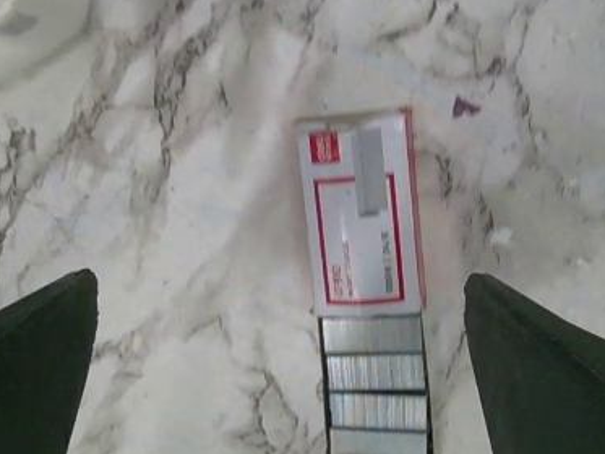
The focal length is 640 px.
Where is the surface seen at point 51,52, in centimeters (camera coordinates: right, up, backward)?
(-9.7, 6.7, -24.3)

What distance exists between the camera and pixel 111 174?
24.5 centimetres

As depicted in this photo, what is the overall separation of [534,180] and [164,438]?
172 millimetres

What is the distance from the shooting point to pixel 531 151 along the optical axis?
212 mm

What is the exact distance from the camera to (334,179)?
0.680ft

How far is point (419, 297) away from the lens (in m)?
0.212

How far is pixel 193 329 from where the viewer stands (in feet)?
0.811

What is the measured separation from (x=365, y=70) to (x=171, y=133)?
0.249 feet

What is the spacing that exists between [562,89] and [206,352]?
16.0 cm

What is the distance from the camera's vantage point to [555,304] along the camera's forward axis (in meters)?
0.218

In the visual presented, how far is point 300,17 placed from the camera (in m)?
0.222

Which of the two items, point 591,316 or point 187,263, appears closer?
point 591,316

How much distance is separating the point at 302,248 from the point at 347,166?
42 mm

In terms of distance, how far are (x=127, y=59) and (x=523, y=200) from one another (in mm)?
152

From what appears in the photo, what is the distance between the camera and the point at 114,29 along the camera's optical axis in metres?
0.237

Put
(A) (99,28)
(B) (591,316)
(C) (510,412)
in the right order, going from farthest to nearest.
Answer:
1. (A) (99,28)
2. (B) (591,316)
3. (C) (510,412)

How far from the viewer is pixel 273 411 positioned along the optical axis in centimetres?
24.5

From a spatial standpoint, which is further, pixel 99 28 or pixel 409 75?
pixel 99 28

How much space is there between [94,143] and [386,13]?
12.0 cm

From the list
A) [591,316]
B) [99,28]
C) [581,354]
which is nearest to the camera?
[581,354]

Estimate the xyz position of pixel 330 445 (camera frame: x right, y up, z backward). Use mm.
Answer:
(10, -78, -229)

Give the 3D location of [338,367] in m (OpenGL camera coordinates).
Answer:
(0.012, -0.049, -0.222)

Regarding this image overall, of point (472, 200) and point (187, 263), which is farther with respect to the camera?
point (187, 263)
